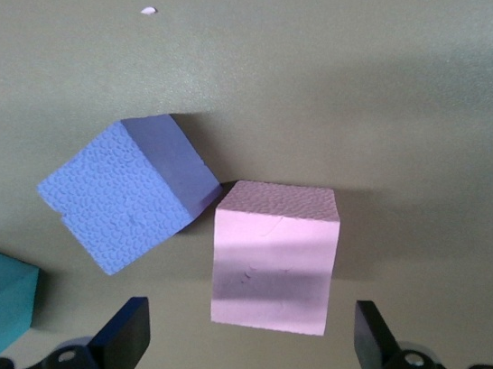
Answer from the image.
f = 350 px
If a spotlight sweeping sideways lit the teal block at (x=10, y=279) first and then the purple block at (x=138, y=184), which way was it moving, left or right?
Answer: right
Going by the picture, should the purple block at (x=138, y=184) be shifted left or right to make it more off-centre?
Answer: left
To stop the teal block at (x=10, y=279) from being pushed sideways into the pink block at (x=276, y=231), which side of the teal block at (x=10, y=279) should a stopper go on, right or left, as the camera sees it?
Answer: right
